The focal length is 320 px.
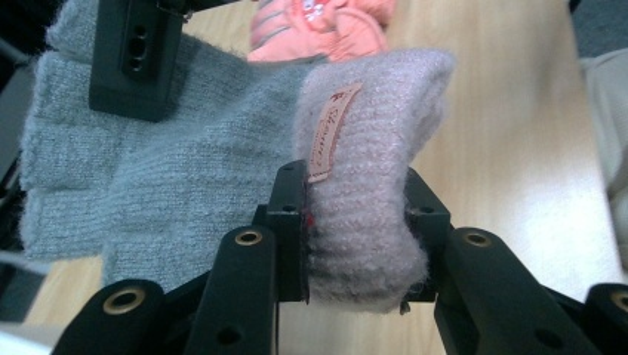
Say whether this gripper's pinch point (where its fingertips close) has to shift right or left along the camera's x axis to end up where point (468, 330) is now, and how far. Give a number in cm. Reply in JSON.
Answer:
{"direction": "right", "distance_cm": 2.1}

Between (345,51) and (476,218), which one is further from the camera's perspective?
(345,51)

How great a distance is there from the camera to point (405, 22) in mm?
390

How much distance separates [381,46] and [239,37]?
258 mm

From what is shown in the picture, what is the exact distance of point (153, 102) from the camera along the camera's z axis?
9.8 cm

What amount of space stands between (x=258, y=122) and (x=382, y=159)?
57 mm

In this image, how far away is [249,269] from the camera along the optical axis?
2.28 inches

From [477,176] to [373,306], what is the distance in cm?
24.0

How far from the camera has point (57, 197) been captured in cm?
11.8

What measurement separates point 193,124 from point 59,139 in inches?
2.03

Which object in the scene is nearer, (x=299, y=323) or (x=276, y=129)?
(x=276, y=129)

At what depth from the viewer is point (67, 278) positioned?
412mm

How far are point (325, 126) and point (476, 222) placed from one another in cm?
22.0

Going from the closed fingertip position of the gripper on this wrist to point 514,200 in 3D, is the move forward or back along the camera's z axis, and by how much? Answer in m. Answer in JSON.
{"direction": "forward", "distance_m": 0.149}

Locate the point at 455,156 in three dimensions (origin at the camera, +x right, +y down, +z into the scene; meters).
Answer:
(0.132, -0.019, 0.296)

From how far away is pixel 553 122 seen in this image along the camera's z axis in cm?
27.7

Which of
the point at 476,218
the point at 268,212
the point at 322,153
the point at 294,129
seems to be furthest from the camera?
the point at 476,218

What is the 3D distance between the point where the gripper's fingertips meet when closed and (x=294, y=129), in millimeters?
34

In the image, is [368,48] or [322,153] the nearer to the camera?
[322,153]

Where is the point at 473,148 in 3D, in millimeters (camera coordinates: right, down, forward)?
(147, -26, 293)

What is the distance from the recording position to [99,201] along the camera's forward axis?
115 mm

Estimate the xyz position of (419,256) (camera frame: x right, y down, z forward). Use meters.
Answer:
(0.025, 0.019, 0.074)

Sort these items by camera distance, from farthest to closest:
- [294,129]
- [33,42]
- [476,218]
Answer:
[33,42], [476,218], [294,129]

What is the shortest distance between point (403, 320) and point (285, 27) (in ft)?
1.169

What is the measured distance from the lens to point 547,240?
0.241m

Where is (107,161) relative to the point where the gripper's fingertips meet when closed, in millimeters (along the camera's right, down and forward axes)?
(-87, -12, 7)

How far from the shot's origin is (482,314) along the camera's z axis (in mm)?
52
